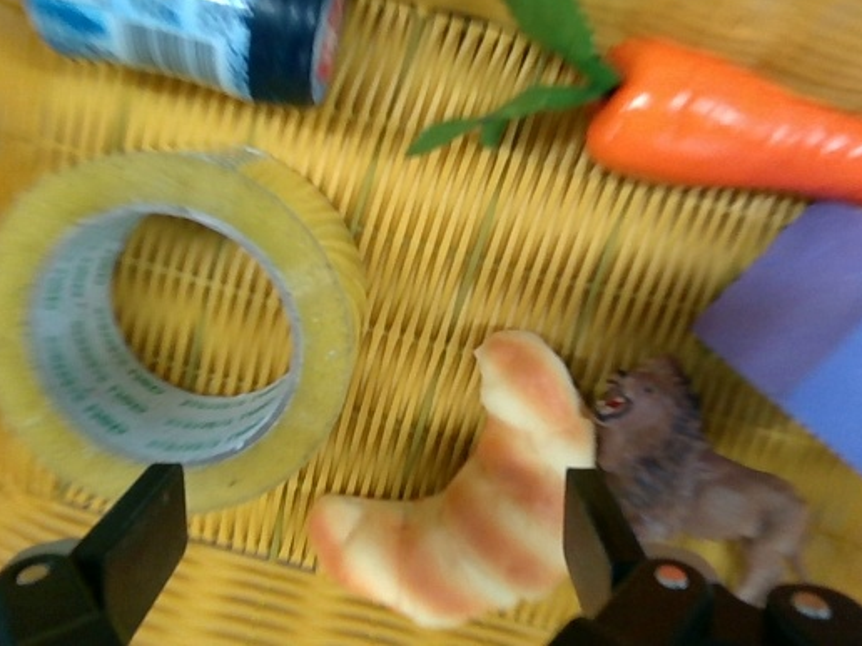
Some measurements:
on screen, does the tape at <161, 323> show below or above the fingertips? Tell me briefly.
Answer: The tape at <161, 323> appears above the fingertips in the photo.
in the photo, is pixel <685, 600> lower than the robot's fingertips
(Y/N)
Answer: Y.
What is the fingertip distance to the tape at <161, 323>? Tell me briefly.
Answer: approx 12.1 cm
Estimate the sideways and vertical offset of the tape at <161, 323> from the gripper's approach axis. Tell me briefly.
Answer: Move 8.6 cm left and 2.3 cm up.
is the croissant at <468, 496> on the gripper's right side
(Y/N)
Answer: Y
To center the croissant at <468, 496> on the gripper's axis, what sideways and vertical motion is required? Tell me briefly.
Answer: Move 2.7 cm right and 3.1 cm down.
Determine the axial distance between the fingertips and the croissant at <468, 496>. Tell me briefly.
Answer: About 5.2 cm, forward only.
